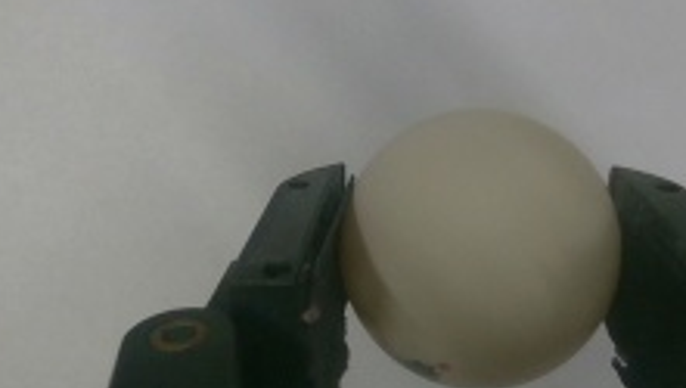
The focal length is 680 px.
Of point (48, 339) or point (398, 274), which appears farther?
point (48, 339)

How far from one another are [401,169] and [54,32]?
0.16 m

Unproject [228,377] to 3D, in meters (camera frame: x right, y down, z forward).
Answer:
(-0.011, 0.017, 0.066)

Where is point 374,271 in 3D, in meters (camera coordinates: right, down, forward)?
(0.004, 0.010, 0.089)

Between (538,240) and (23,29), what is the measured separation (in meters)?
0.19

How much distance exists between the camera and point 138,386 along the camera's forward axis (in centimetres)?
6.5

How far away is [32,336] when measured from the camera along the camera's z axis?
199mm

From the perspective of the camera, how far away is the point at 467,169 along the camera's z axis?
0.295ft

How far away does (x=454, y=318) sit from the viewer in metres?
0.08

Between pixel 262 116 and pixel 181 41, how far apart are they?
0.113 feet

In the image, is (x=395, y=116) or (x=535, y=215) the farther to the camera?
(x=395, y=116)

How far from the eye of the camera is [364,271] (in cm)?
9.1

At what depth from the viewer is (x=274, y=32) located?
0.22 m

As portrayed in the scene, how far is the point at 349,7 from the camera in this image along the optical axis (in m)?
0.22

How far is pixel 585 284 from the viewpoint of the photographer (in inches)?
3.36

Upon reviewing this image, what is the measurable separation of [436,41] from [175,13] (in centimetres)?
8.4

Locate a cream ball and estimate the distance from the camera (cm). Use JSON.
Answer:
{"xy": [476, 246], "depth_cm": 8.4}

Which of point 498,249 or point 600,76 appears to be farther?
point 600,76
